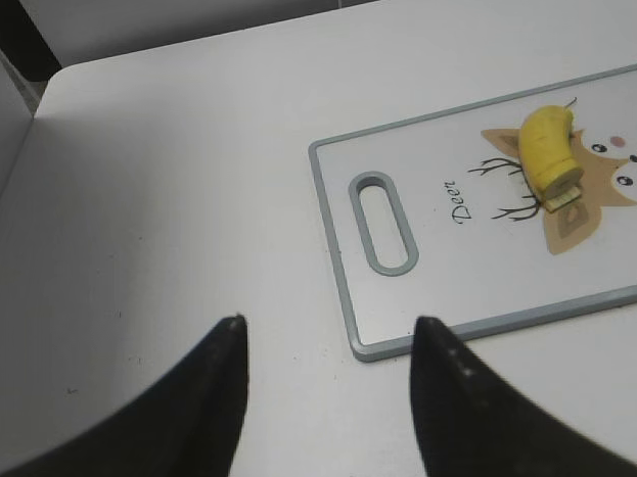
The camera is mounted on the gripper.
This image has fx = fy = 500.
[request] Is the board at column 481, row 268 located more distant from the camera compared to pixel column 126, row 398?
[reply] Yep
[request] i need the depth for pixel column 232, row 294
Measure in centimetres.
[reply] 39.1 cm
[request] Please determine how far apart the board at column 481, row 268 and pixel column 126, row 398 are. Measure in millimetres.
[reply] 321 mm
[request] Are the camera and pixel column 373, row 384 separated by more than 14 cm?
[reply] Yep
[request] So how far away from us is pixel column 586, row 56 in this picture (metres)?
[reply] 0.492 m
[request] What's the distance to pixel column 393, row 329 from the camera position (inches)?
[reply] 13.7 in
